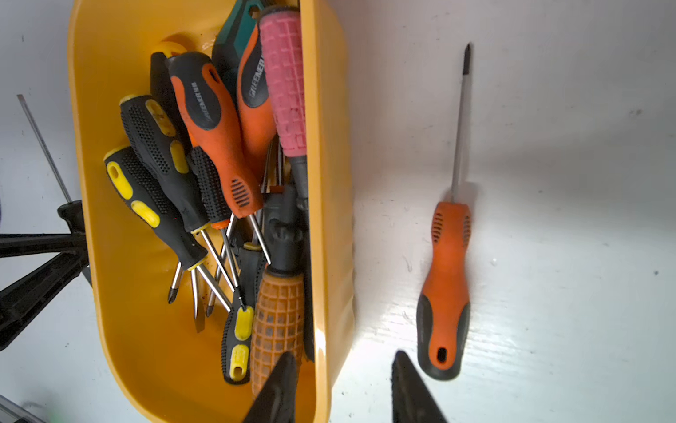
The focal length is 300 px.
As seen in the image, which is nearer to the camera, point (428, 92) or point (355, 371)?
point (428, 92)

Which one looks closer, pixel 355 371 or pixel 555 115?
pixel 555 115

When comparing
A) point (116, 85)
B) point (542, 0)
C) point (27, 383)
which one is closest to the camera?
point (542, 0)

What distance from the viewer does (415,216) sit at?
167 millimetres

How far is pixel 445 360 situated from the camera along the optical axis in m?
0.148

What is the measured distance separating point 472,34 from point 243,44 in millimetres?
118

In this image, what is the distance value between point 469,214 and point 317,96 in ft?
0.300

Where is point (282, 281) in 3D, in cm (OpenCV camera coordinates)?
(-2.7, 3.2, 15.1)

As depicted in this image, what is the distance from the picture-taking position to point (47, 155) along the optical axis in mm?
309

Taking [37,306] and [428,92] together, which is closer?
[428,92]

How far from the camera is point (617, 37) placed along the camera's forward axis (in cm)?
12.2

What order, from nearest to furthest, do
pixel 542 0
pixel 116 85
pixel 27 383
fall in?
pixel 542 0 → pixel 116 85 → pixel 27 383

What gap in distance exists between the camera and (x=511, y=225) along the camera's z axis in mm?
148

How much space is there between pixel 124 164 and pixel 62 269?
9.4 centimetres

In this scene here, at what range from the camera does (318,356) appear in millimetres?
130

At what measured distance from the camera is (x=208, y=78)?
149 millimetres

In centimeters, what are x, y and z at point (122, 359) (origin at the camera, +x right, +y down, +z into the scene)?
(-13.6, 8.7, 19.3)

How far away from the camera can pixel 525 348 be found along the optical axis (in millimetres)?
155

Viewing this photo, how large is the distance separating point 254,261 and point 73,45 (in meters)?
0.154

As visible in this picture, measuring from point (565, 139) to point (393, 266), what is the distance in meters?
0.103

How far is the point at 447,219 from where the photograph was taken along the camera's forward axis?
14.6cm

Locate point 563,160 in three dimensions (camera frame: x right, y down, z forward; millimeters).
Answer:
(104, -22, 136)

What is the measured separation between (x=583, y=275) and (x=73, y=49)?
290 millimetres
